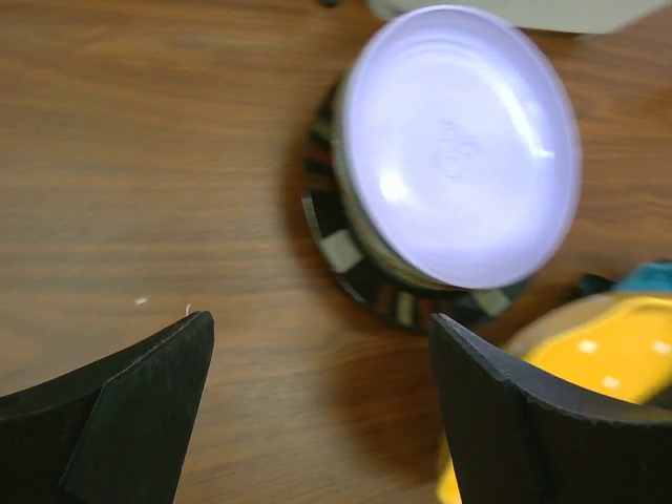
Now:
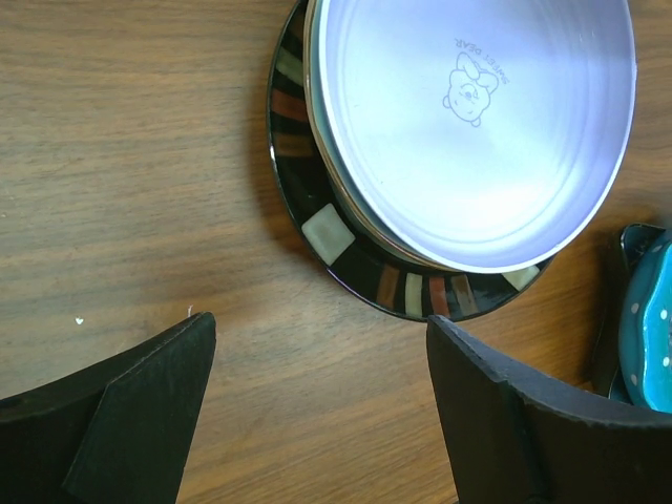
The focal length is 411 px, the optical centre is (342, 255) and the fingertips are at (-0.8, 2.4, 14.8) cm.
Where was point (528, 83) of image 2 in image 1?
[497, 152]
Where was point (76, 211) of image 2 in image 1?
[148, 218]
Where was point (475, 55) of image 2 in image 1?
[456, 130]
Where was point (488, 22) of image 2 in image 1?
[466, 109]
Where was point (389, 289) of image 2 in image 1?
[385, 301]
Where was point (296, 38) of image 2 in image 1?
[328, 110]
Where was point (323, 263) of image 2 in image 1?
[336, 274]
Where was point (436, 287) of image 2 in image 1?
[423, 304]
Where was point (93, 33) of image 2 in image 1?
[187, 96]
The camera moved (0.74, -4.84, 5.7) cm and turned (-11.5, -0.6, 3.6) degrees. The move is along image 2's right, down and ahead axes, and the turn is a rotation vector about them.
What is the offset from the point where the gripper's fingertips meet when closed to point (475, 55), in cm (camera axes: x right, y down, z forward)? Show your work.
Same point in image 1: (456, 130)
Lens distortion: small
Without the rotation = (456, 130) rotated by (11.5, 0.6, -3.6) degrees = (460, 24)
Disparity in y = 24 - 55 = -31 px
Pixels from centre = 24 - 255 = -231 px
Depth = (focal length · move down - pixels from centre · move ahead) / disparity = (411 · (-4.84) - (-231) · 5.7) / (-31) = (-1989.24 - (-1316.7)) / (-31) = -672.54 / (-31) = 21.7 cm
Right of the camera ≈ 7.0 cm
Down from the camera ≈ -10.7 cm
Offset = (right, down, depth) - fingertips = (7.0, -10.7, 21.7) - (-0.8, 2.4, 14.8) = (7.8, -13.1, 6.9) cm
If I closed now, would that point be between the fingertips? no
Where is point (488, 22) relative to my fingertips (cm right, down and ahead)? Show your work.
Same point in image 1: (466, 109)
Lens distortion: small
Without the rotation = (466, 109) rotated by (11.5, 0.6, -3.6) degrees = (470, -2)
Disparity in y = -2 - 22 = -24 px
Pixels from centre = -2 - 255 = -257 px
Depth = (focal length · move down - pixels from centre · move ahead) / disparity = (411 · (-4.84) - (-257) · 5.7) / (-24) = (-1989.24 - (-1464.9)) / (-24) = -524.34 / (-24) = 21.8 cm
Right of the camera ≈ 7.9 cm
Down from the camera ≈ -12.5 cm
Offset = (right, down, depth) - fingertips = (7.9, -12.5, 21.8) - (-0.8, 2.4, 14.8) = (8.7, -14.9, 7.0) cm
If I closed now, would that point be between the fingertips? no
